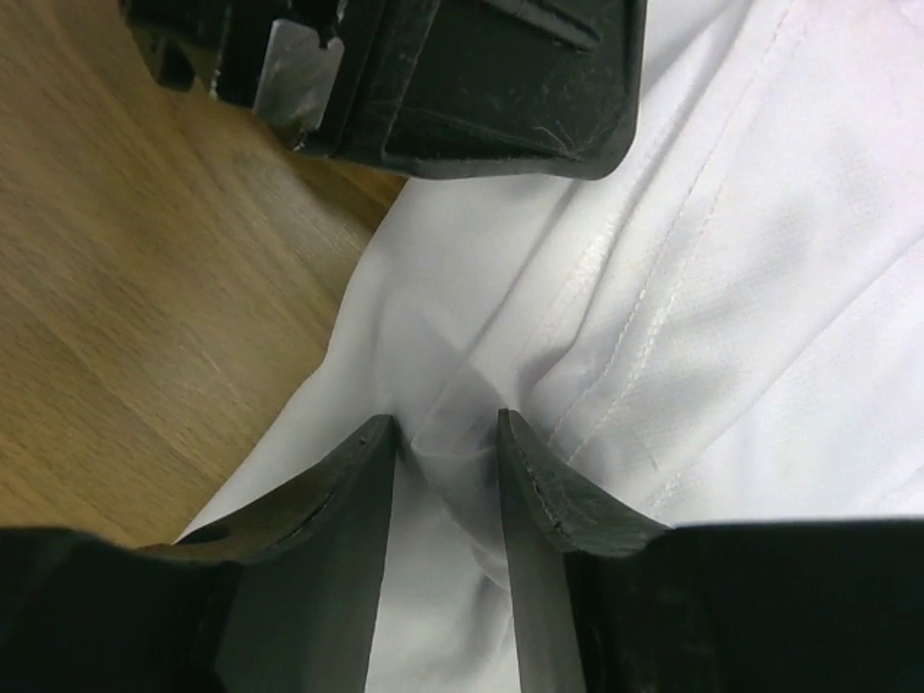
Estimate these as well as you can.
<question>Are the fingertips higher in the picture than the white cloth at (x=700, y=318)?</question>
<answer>no</answer>
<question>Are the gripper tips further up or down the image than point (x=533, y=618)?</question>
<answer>up</answer>
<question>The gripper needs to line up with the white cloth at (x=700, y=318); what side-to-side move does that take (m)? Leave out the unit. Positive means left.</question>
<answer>-0.065</answer>
